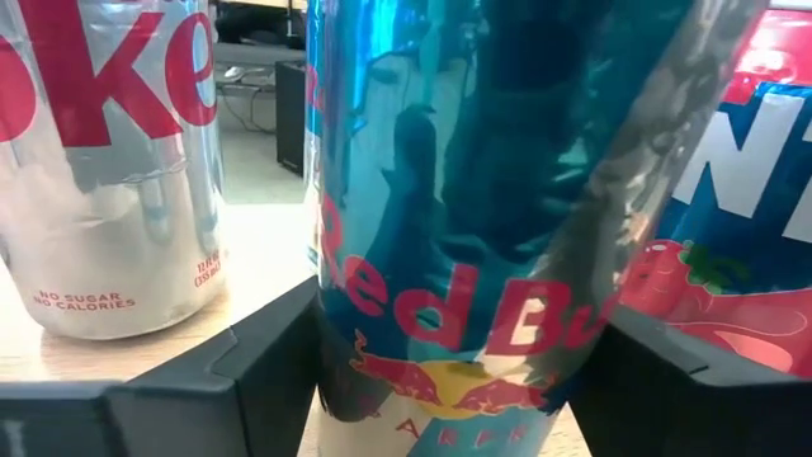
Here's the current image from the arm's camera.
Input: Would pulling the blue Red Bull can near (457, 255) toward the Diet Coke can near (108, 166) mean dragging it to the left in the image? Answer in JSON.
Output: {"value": "yes"}
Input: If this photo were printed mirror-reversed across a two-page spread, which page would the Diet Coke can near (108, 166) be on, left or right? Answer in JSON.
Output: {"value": "right"}
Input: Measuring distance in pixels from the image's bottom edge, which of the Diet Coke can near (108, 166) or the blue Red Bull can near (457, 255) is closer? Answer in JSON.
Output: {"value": "the blue Red Bull can"}
